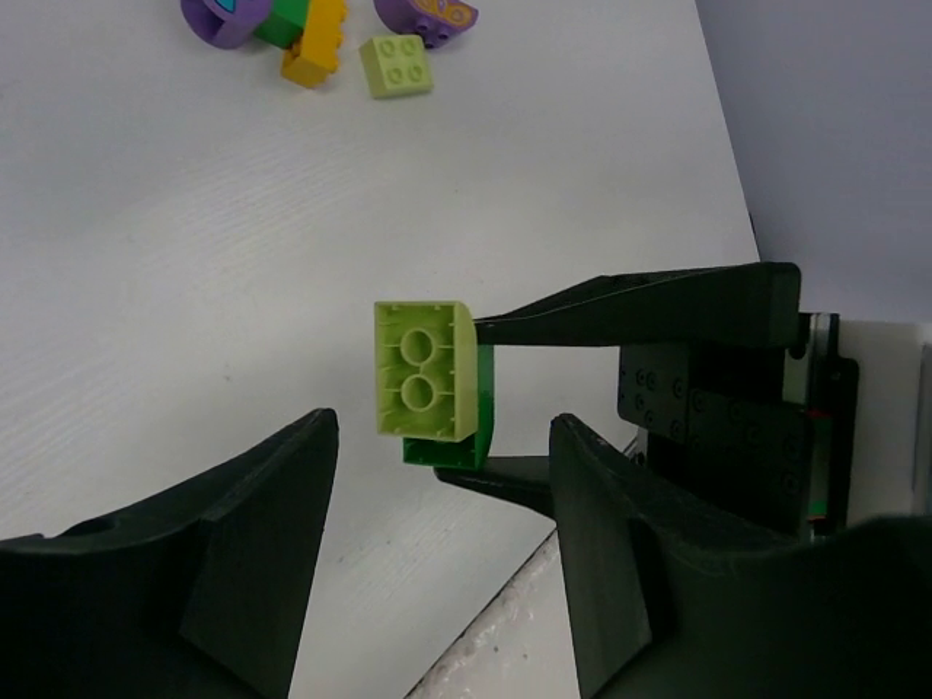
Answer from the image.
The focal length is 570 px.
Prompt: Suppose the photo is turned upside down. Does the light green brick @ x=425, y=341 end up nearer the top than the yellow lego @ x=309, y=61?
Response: Yes.

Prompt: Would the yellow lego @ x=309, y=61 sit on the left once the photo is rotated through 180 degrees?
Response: No.

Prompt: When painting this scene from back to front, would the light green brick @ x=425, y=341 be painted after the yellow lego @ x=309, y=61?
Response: Yes.

